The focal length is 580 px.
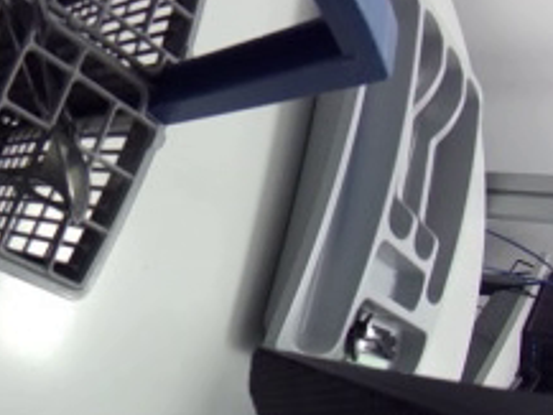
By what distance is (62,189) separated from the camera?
0.158 metres

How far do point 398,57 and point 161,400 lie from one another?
36.3cm

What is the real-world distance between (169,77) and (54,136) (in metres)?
0.045

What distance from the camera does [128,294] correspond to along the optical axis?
0.330 metres

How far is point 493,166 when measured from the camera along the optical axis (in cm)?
130.2

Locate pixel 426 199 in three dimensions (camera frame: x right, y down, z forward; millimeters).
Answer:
(179, -9, 665)

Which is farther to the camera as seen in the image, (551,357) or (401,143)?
(551,357)

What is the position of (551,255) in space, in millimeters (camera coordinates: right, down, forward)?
(783, 123, 1479)

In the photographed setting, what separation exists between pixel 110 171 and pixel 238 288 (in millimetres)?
246

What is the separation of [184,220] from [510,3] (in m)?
0.707

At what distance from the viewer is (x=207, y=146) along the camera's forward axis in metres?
0.378

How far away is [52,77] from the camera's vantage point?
16.1cm

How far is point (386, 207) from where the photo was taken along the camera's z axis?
1.586ft

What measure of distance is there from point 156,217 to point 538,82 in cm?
87.1

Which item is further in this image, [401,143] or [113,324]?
[401,143]

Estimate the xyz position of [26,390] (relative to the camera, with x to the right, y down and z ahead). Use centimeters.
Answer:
(-12.9, 10.0, 27.8)

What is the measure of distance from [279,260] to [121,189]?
0.899 feet

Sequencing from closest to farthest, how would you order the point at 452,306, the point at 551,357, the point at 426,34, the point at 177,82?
the point at 177,82 < the point at 426,34 < the point at 452,306 < the point at 551,357

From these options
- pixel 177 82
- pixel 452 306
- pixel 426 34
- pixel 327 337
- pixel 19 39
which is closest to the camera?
pixel 19 39

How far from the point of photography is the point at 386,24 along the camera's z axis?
126 mm

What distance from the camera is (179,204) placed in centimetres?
35.9

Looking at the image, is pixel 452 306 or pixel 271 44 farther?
pixel 452 306

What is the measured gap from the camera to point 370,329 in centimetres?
54.3
